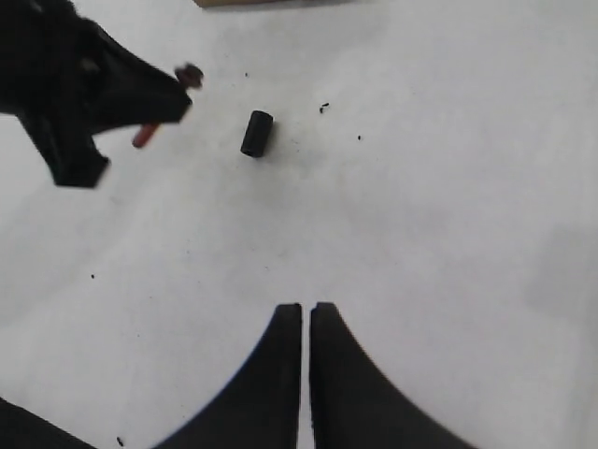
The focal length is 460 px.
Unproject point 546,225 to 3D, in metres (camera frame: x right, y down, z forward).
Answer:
(0.138, 0.013, 0.262)

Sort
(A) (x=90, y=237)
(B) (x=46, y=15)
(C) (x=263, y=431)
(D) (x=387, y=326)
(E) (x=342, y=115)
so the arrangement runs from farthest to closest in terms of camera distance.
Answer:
(A) (x=90, y=237)
(E) (x=342, y=115)
(D) (x=387, y=326)
(B) (x=46, y=15)
(C) (x=263, y=431)

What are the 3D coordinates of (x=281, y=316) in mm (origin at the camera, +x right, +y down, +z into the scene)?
(-5, 25, 102)

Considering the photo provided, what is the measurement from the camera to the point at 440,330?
268 mm

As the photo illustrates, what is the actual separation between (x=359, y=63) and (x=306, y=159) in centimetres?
8.4

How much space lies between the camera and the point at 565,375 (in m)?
0.238

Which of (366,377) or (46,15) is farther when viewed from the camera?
(46,15)

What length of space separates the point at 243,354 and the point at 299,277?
0.214ft

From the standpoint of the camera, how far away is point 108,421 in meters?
0.341

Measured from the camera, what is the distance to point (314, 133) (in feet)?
1.128

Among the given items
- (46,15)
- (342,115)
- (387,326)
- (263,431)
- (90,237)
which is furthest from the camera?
(90,237)

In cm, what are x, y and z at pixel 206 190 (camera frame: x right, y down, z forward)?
(-7.9, -1.1, 36.8)

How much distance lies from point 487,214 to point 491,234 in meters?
0.012

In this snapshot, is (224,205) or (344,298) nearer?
(344,298)

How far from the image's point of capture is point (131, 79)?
24.2 cm

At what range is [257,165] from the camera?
355mm

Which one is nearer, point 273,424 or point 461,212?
point 273,424

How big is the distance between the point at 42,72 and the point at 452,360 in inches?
10.11

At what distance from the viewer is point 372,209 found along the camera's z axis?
0.307 metres

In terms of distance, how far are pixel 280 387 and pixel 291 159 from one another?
0.277 metres

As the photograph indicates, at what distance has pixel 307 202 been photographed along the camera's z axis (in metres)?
0.328

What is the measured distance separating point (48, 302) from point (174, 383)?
6.12 inches

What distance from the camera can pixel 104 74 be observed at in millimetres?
231
